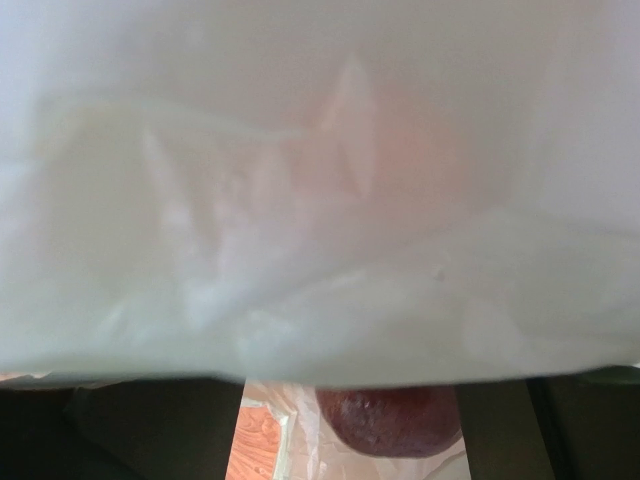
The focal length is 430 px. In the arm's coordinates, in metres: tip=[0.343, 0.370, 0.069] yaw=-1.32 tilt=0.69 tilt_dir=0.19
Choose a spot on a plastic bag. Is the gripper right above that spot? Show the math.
Plastic bag: at (317, 192)
Where the gripper would land: (343, 257)
Offset right in the picture ≈ -0.011 m
Offset up in the picture ≈ 0.029 m
Picture right, in the arm's axes = (cos(yaw), sin(yaw)) = (cos(-1.32), sin(-1.32)) = (0.248, -0.969)
Picture up, in the arm's axes = (-sin(yaw), cos(yaw)) = (0.969, 0.248)
Move = offset right · picture right + offset up · picture up = -0.011 · (0.248, -0.969) + 0.029 · (0.969, 0.248) = (0.025, 0.018) m
Target = tip + move = (0.343, 0.370) + (0.025, 0.018) = (0.368, 0.388) m
Length of the move = √(0.025² + 0.018²) = 0.031 m
Lined up (within 0.02 m)? 0.031 ≥ 0.02, so no
